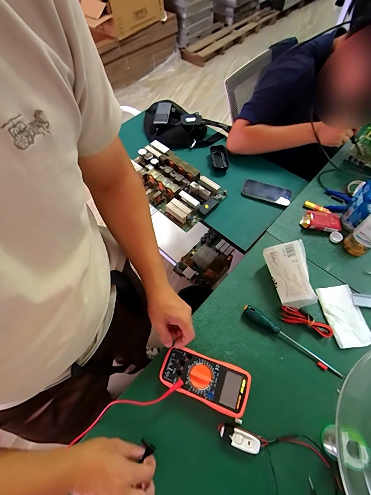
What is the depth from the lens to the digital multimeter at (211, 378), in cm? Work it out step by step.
Edge pixels: (161, 364), (248, 398)
Physical span across the line of sight ≈ 18.9 cm
Span in the image = √((248 − 161)² + (398 − 364)²) = 93 px
Focal length ≈ 250 px
Depth = focal length × physical span / span in the image = 250 × 18.9 / 93 = 50.8 cm
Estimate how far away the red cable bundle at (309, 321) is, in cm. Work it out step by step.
Edge pixels: (280, 310), (333, 331)
Physical span across the line of sight ≈ 12.8 cm
Span in the image = √((333 − 280)² + (331 − 310)²) = 57 px
Depth = focal length × physical span / span in the image = 250 × 12.8 / 57 = 56.1 cm
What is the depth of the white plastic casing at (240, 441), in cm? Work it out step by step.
Edge pixels: (218, 427), (260, 449)
Physical span across the line of sight ≈ 8.8 cm
Span in the image = √((260 − 218)² + (449 − 427)²) = 47 px
Depth = focal length × physical span / span in the image = 250 × 8.8 / 47 = 46.8 cm
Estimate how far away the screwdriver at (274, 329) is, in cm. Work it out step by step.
Edge pixels: (243, 308), (343, 375)
Physical span across the line of sight ≈ 26.0 cm
Span in the image = √((343 − 243)² + (375 − 308)²) = 120 px
Depth = focal length × physical span / span in the image = 250 × 26.0 / 120 = 54.2 cm
